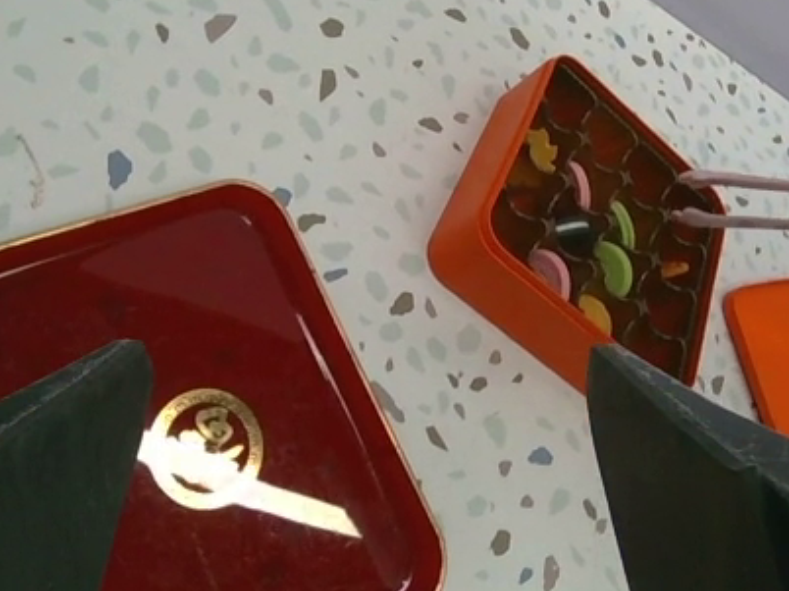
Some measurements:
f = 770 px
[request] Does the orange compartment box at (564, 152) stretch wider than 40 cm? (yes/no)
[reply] no
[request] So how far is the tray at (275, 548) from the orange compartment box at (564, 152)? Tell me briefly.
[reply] 31.5 cm or so.
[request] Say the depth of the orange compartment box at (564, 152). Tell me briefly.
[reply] The depth is 52.8 cm.
